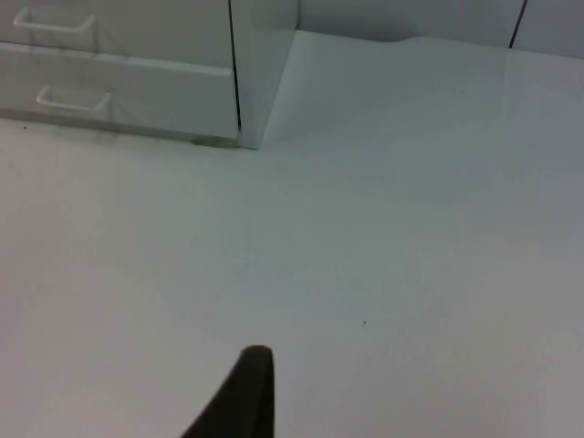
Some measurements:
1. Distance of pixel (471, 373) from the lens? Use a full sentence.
Measured from the camera, pixel (471, 373) is 42.7 centimetres away.
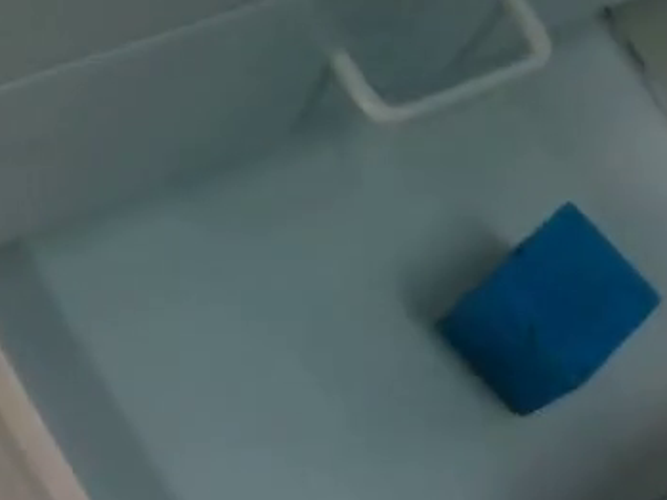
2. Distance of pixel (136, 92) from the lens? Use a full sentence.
Measured from the camera, pixel (136, 92) is 29.7 centimetres away.
